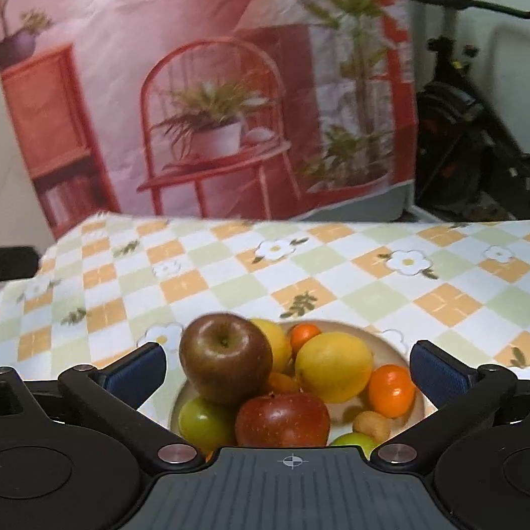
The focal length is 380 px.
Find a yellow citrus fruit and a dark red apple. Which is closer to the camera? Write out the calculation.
Yellow citrus fruit: at (334, 364), depth ≈ 26.0 cm
Dark red apple: at (290, 420), depth ≈ 19.8 cm
Comparison: 19.8 < 26.0
Answer: dark red apple
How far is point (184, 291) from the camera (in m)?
0.46
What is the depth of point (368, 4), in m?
0.98
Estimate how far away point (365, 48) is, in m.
1.05
